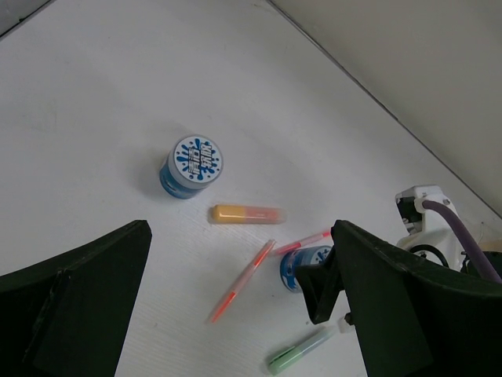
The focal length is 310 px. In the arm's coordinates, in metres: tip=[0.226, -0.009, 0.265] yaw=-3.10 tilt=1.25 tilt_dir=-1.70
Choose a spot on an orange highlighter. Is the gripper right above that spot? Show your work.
Orange highlighter: pixel (223, 214)
Where the gripper would land: (150, 266)
Gap right in the image: about 0.088 m
Gap up in the image: about 0.071 m
Image right, in the arm's axes = (cos(yaw), sin(yaw)) = (cos(-3.10), sin(-3.10)) = (-0.999, -0.042)
Image up, in the arm's axes = (-sin(yaw), cos(yaw)) = (0.042, -0.999)
Move = gap right * image right + gap up * image up = 0.088 * (-0.999, -0.042) + 0.071 * (0.042, -0.999) = (-0.085, -0.075) m
Goal = tip + move = (0.226, -0.009) + (-0.085, -0.075) = (0.141, -0.084) m
Distance to move = sqrt((-0.085)^2 + (-0.075)^2) = 0.113 m
Lined up (within 0.02 m)? 0.113 >= 0.02, so no
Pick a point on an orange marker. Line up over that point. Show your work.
Orange marker: pixel (262, 254)
Where the gripper would land: (150, 266)
Gap right in the image: about 0.154 m
Gap up in the image: about 0.022 m
Image right, in the arm's axes = (cos(yaw), sin(yaw)) = (cos(-3.10), sin(-3.10)) = (-0.999, -0.042)
Image up, in the arm's axes = (-sin(yaw), cos(yaw)) = (0.042, -0.999)
Move = gap right * image right + gap up * image up = 0.154 * (-0.999, -0.042) + 0.022 * (0.042, -0.999) = (-0.153, -0.028) m
Goal = tip + move = (0.226, -0.009) + (-0.153, -0.028) = (0.073, -0.037) m
Distance to move = sqrt((-0.153)^2 + (-0.028)^2) = 0.156 m
Lined up before the move (within 0.02 m)? 0.156 >= 0.02, so no
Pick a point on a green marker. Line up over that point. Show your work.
Green marker: pixel (293, 353)
Where the gripper would land: (150, 266)
Gap right in the image: about 0.199 m
Gap up in the image: about -0.111 m
Image right, in the arm's axes = (cos(yaw), sin(yaw)) = (cos(-3.10), sin(-3.10)) = (-0.999, -0.042)
Image up, in the arm's axes = (-sin(yaw), cos(yaw)) = (0.042, -0.999)
Move = gap right * image right + gap up * image up = 0.199 * (-0.999, -0.042) + (-0.111) * (0.042, -0.999) = (-0.203, 0.103) m
Goal = tip + move = (0.226, -0.009) + (-0.203, 0.103) = (0.023, 0.094) m
Distance to move = sqrt((-0.203)^2 + 0.103^2) = 0.228 m
Lined up before the move (within 0.02 m)? 0.228 >= 0.02, so no
